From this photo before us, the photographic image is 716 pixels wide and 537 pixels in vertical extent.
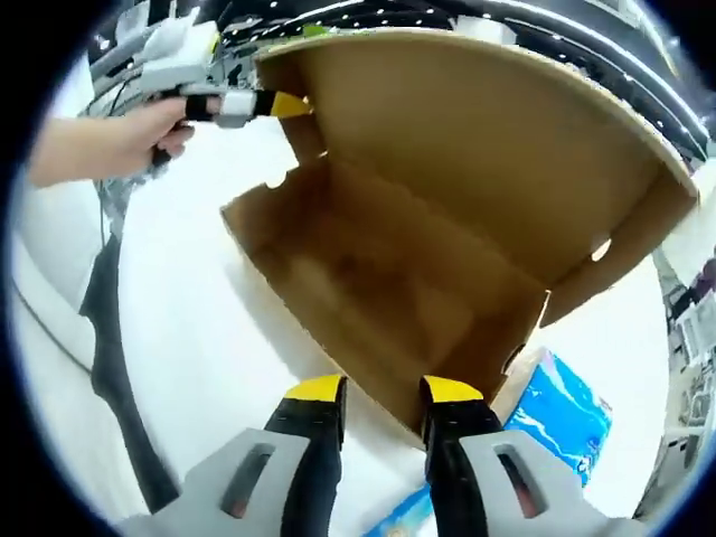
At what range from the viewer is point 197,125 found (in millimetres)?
773

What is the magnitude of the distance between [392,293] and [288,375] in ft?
0.44

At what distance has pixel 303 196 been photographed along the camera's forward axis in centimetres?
27.8

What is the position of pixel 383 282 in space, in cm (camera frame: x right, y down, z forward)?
(0.9, 1.0, 25.5)

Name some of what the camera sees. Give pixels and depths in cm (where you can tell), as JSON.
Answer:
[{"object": "white table", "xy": [179, 336], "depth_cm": 19.9}, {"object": "blue packet", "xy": [561, 418]}, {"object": "shoe box", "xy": [392, 280], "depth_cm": 25.7}]

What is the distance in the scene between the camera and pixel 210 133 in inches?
24.98

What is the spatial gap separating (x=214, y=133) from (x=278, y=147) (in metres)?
0.46

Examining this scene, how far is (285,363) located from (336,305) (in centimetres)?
7.8

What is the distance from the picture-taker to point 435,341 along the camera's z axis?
0.22m

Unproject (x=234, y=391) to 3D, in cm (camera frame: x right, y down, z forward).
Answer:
(-13.6, 11.4, 17.7)

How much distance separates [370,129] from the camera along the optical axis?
178 millimetres

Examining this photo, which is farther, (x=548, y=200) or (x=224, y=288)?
(x=224, y=288)

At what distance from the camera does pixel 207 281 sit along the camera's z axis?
24.9cm

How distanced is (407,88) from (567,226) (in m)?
0.13

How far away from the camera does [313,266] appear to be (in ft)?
0.87

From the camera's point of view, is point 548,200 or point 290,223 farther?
point 290,223

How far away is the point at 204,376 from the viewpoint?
7.06 inches

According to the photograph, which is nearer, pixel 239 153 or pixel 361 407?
pixel 361 407
